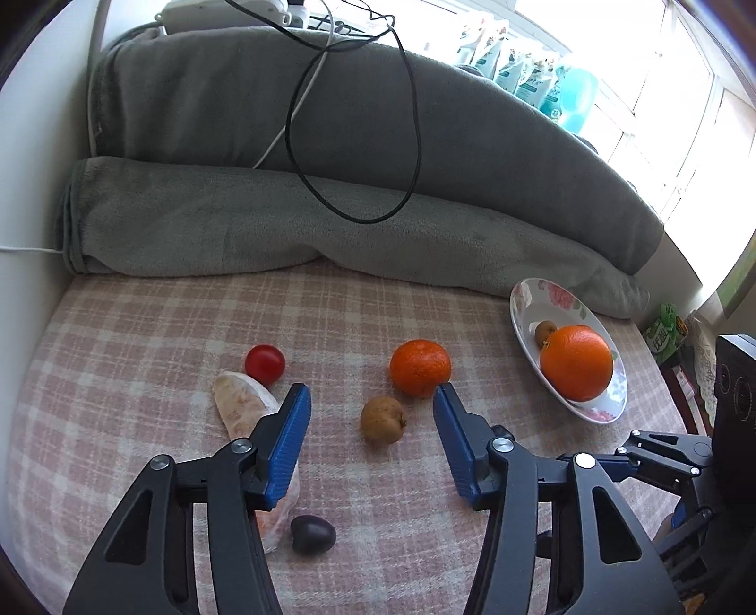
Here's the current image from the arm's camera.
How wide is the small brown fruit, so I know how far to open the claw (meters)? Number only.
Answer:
0.026
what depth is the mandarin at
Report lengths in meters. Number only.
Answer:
0.177
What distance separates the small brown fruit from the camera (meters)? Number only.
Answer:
0.154
